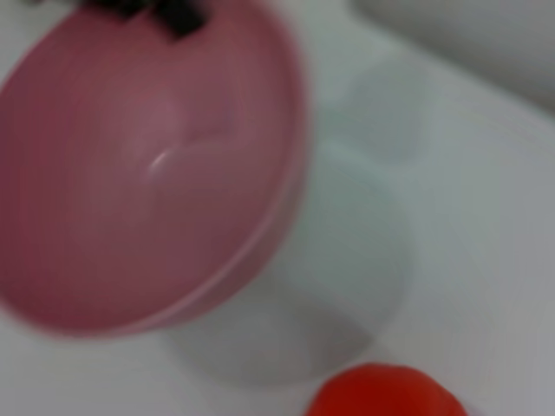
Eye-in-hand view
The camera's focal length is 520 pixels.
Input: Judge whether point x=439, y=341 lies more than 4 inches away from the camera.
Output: Yes
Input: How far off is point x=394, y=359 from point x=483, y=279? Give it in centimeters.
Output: 5.6 centimeters
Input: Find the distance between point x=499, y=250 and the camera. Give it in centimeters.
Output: 24.8 centimeters
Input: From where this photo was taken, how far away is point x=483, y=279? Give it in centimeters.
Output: 24.2 centimeters
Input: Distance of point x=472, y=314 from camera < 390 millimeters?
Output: Yes
